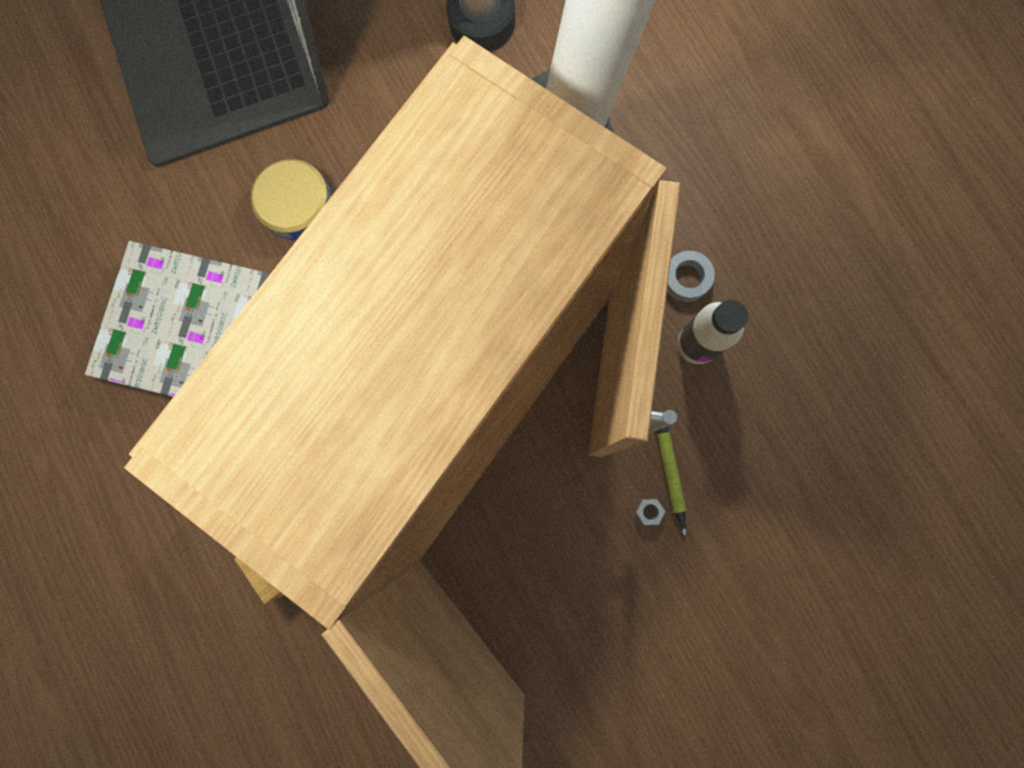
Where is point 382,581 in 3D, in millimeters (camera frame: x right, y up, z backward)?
(-100, -152, -524)

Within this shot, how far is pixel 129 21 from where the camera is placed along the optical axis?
2.662 feet

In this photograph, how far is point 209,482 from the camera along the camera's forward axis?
43.3cm

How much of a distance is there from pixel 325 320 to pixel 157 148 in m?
0.503

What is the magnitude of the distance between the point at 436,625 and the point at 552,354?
300 mm

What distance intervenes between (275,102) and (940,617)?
91.7 centimetres

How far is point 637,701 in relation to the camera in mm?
697

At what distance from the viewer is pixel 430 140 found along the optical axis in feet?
1.512

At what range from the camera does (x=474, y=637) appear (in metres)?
0.689

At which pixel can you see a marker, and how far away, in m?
(672, 475), 0.715 m

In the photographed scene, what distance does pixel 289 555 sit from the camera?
0.425 meters

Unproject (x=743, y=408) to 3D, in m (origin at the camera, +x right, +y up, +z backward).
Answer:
(0.250, -0.026, -0.736)

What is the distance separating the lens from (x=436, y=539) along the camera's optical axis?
0.726 meters

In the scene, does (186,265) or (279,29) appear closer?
(186,265)

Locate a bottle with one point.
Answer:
(712,331)

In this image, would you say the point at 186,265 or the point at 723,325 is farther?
the point at 186,265

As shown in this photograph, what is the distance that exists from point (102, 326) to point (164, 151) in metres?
0.216

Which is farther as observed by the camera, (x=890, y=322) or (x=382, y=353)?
(x=890, y=322)

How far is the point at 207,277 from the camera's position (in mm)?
742
